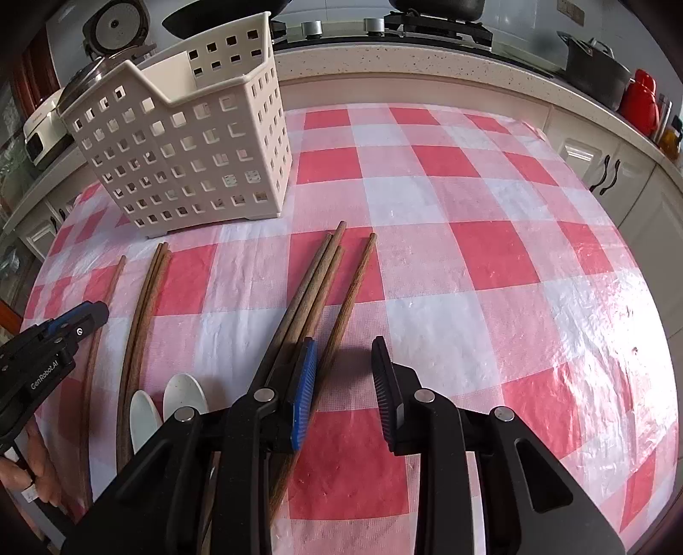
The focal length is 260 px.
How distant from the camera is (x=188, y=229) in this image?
7.58 inches

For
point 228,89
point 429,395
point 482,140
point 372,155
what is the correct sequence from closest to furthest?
point 429,395
point 228,89
point 372,155
point 482,140

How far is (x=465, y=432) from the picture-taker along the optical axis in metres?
0.06

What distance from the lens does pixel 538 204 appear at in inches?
7.37

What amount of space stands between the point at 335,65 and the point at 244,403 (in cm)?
35.6

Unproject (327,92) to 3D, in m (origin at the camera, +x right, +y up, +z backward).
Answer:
(-0.021, 0.260, -0.294)

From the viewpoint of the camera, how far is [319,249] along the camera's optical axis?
16.9cm

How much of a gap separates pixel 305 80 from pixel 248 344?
0.33 meters

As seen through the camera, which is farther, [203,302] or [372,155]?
[372,155]

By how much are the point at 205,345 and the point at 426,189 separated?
19.7 centimetres

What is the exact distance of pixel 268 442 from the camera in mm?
61

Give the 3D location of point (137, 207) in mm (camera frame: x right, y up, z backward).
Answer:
(-167, 61, -160)

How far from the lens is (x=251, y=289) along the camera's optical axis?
0.16m

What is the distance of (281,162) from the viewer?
0.612 feet

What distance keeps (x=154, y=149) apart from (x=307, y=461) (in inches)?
7.91

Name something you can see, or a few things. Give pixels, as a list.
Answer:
- red flask (640,103)
- black pot (598,73)

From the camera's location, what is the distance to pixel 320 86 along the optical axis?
0.931ft
